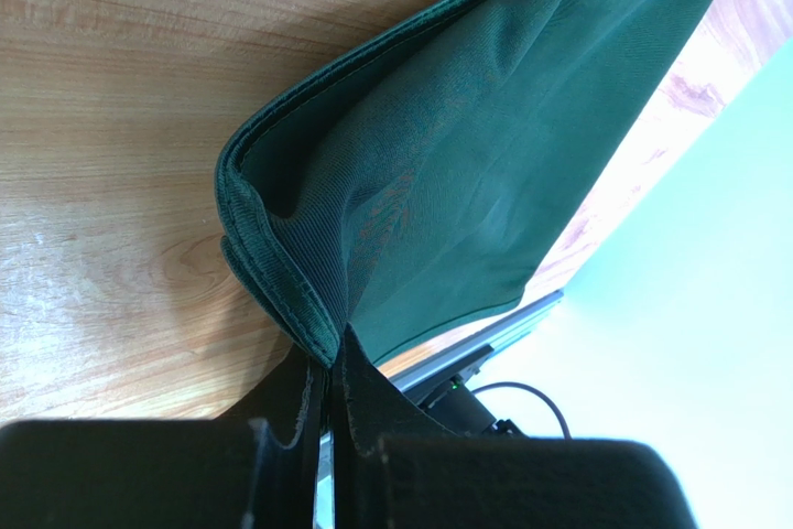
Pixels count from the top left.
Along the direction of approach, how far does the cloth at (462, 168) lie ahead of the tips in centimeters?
roughly 7.6 cm
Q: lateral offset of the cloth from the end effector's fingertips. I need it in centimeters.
5.4 cm right
